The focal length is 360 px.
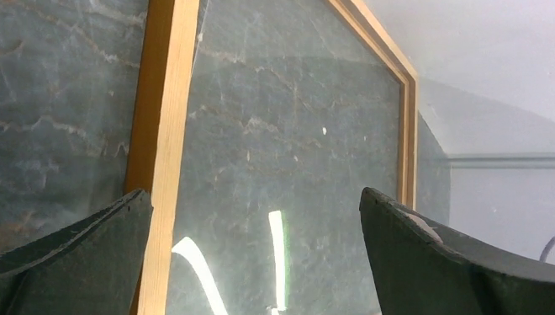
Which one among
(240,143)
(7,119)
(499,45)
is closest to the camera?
(7,119)

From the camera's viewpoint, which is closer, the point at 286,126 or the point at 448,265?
the point at 448,265

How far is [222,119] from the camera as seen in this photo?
0.712ft

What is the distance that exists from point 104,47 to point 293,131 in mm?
158

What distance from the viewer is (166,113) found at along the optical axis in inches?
6.34

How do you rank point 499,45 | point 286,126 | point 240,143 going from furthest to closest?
point 499,45
point 286,126
point 240,143

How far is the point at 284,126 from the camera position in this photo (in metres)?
0.273

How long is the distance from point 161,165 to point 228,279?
95mm

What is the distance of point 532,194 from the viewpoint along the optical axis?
2.640ft

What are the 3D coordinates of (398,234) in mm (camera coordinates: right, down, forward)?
(36, 23, 110)

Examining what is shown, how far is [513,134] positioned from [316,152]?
0.596 m

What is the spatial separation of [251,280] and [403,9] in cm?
35.9

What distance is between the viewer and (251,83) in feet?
0.790

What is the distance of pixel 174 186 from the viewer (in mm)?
167

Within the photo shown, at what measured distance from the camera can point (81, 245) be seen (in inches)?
3.46

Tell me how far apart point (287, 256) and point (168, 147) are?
0.147m

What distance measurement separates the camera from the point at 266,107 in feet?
0.833

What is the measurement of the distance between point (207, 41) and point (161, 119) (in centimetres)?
7.0

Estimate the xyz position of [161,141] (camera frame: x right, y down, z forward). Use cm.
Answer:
(-5.2, -0.7, 15.9)

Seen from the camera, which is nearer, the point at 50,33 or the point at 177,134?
the point at 50,33

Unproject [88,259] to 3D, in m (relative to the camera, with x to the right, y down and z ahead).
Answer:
(-0.049, 0.027, 0.092)

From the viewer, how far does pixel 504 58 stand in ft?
1.632

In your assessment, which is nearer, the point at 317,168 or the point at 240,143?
the point at 240,143
